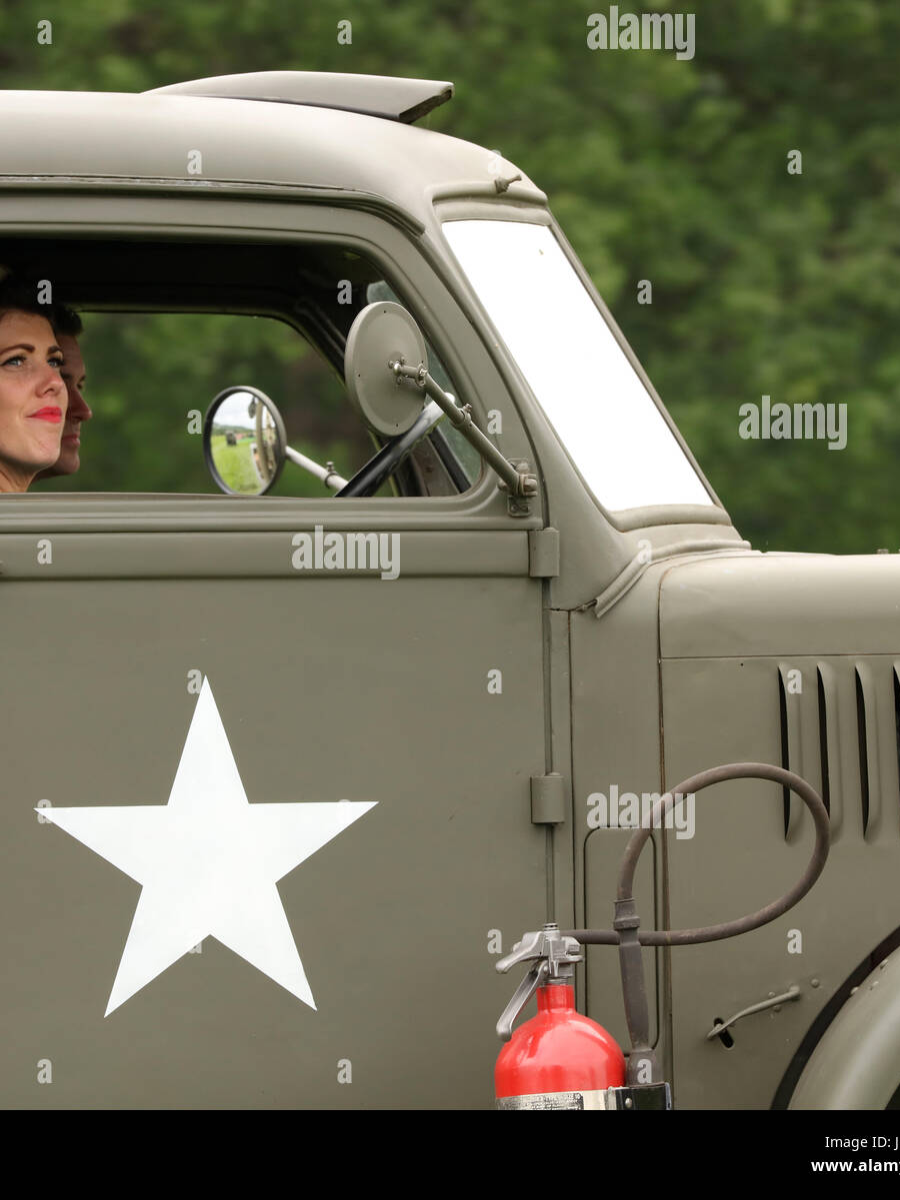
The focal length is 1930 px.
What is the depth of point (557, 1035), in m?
3.250
